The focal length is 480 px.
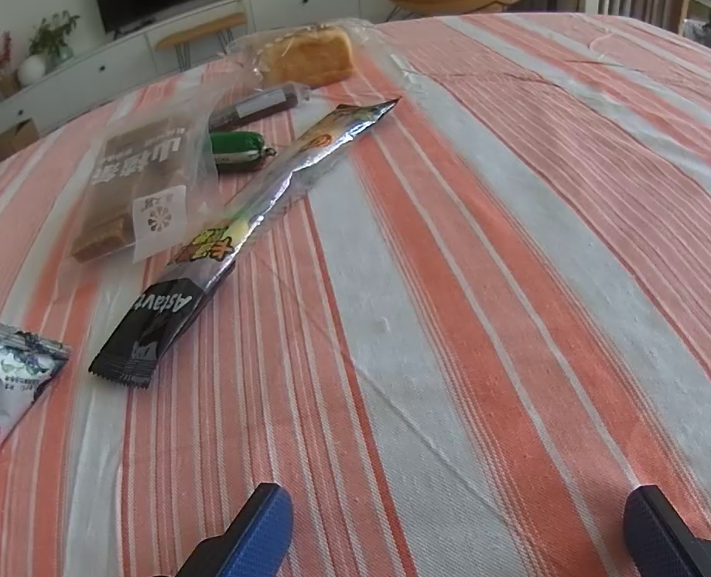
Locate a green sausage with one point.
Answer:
[238,145]

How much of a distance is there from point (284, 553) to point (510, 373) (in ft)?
0.27

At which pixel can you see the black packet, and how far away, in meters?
(211, 261), 0.177 meters

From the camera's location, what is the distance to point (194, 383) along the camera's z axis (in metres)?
0.16

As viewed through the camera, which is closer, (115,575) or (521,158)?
(115,575)

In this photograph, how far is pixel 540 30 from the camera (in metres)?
0.45

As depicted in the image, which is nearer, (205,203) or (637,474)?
(637,474)

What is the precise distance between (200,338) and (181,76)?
449 millimetres

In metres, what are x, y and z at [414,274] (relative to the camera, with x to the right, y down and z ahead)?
(0.022, -0.005, 0.176)

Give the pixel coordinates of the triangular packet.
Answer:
(6, 370)

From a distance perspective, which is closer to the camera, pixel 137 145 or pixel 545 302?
pixel 545 302

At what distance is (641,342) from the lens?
13.6 centimetres

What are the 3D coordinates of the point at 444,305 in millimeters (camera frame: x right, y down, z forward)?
(31, 6, 163)

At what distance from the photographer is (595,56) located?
0.37 metres

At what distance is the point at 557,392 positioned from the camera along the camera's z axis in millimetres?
128

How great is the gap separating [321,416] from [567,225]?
0.416ft

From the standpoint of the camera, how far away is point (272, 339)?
0.16 metres

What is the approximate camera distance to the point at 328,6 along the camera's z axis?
2.38 m

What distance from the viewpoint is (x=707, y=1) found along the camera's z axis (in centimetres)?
117.5

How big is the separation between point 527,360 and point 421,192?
105mm
